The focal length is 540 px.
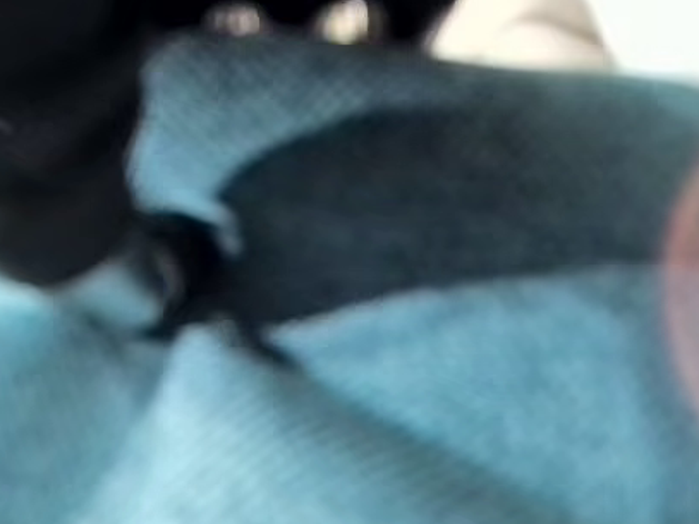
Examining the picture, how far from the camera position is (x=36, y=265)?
0.06 m

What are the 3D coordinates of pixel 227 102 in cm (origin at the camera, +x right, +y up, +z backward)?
(-1.9, 2.5, -8.3)

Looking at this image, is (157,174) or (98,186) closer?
(98,186)

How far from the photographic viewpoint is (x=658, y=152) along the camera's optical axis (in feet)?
0.30

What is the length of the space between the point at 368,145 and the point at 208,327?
39mm

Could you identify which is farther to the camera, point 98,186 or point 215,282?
point 215,282

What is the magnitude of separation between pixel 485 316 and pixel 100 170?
0.06m

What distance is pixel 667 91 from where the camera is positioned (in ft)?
0.31

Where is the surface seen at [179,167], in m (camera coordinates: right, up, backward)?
(-0.027, 0.015, -0.083)

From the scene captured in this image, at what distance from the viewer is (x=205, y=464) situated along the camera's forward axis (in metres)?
0.08

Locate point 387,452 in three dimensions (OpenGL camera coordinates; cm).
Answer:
(0.5, -2.7, -8.0)

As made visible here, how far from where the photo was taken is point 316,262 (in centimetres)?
8.7

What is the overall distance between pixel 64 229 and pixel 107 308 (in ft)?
0.07

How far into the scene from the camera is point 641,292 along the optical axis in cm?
8.9

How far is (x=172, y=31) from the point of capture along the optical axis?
78mm

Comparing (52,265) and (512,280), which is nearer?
(52,265)

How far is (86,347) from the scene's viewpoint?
0.08m

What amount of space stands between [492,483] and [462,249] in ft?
0.11

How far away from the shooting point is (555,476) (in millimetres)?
82

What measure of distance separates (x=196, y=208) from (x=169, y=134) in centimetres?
1.2
